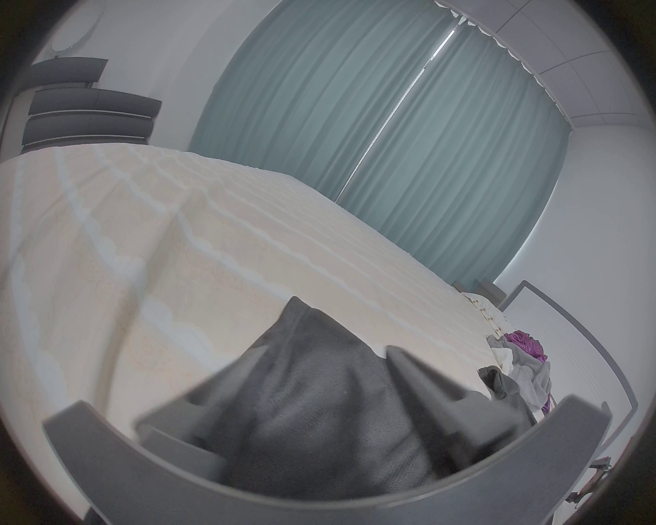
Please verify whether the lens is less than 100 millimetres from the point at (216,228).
nope
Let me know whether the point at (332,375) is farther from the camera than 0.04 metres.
yep
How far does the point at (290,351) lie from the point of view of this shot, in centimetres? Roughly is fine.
8 centimetres
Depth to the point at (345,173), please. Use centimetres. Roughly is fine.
124 centimetres
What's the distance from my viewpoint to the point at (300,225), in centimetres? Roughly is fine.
32 centimetres
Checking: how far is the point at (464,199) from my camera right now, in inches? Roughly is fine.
45 inches
